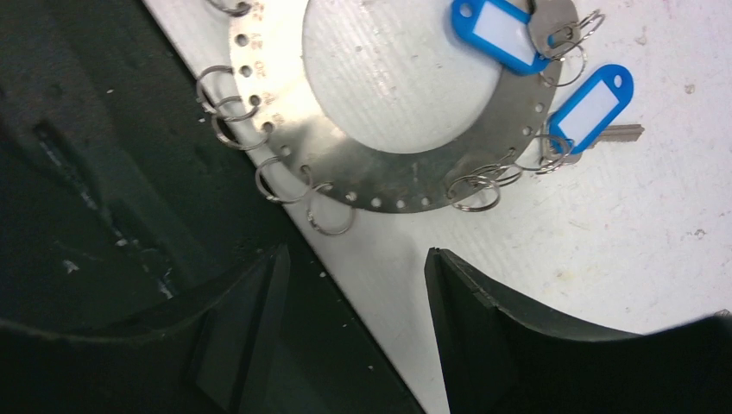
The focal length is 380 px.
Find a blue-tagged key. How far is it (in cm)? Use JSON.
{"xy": [577, 122], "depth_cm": 17.1}
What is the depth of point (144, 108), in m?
0.147
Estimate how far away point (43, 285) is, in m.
0.155
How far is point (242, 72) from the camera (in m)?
0.149
